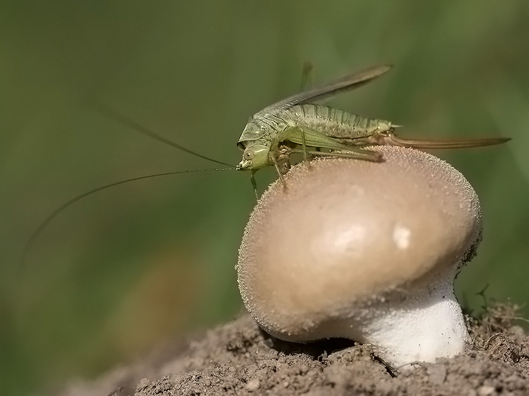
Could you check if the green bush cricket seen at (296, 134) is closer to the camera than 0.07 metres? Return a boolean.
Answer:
false
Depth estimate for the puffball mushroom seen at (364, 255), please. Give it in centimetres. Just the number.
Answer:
7.7
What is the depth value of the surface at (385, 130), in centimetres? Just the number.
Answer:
9.3
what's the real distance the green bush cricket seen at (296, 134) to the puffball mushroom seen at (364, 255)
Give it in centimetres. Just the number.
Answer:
2.1
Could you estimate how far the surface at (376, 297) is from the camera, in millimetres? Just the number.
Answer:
80
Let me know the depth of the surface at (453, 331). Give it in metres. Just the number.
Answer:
0.085
